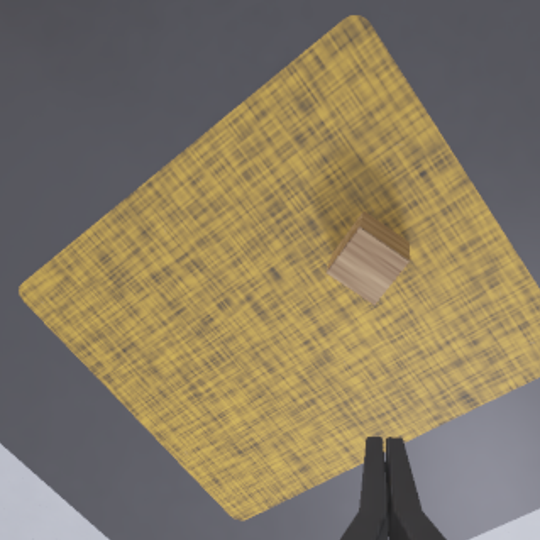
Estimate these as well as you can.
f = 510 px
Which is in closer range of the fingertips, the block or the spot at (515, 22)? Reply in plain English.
Nearer: the block
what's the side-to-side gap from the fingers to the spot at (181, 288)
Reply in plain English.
4.9 in left, approximately.
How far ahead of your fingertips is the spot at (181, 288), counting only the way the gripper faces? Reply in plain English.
Approx. 8.4 in.
